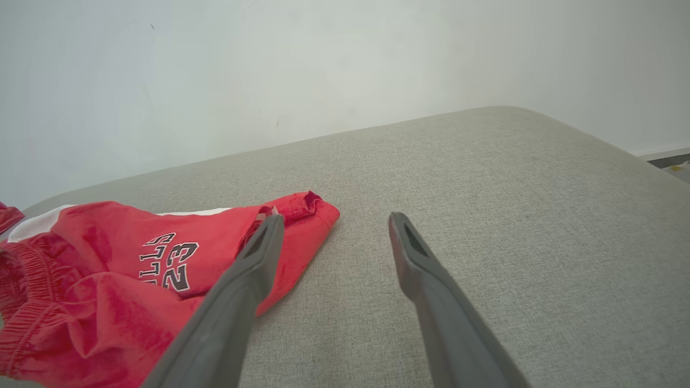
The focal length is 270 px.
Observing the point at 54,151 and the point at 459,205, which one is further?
the point at 54,151

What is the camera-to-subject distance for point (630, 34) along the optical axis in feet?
1.734

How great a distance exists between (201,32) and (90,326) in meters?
0.588

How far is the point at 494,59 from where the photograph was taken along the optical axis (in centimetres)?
56.2

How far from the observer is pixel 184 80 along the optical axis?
1.882ft

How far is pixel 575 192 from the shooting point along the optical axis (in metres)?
0.239

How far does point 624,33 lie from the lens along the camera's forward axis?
52.7cm

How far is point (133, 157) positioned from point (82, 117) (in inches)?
5.50

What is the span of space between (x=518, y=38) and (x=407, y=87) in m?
0.248

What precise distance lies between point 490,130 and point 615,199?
18.4 cm

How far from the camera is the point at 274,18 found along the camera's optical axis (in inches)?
20.39

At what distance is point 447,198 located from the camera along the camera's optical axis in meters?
0.259

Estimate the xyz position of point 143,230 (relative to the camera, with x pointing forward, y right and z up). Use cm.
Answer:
(22.0, -17.2, -1.4)

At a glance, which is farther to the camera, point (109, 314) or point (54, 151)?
point (54, 151)

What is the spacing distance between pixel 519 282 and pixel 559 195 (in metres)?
0.114

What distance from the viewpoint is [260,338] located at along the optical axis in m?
0.187

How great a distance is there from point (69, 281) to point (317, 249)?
23.1 cm

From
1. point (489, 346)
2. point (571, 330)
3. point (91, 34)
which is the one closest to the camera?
point (489, 346)

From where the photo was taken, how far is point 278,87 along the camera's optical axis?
586 millimetres

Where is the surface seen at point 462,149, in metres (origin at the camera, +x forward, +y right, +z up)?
(0.334, 0.149, 0.084)

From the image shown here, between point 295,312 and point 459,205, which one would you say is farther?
point 459,205

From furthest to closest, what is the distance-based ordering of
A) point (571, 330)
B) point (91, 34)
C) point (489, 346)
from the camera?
1. point (91, 34)
2. point (571, 330)
3. point (489, 346)

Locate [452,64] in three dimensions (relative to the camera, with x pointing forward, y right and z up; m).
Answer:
(0.568, 0.233, 0.328)
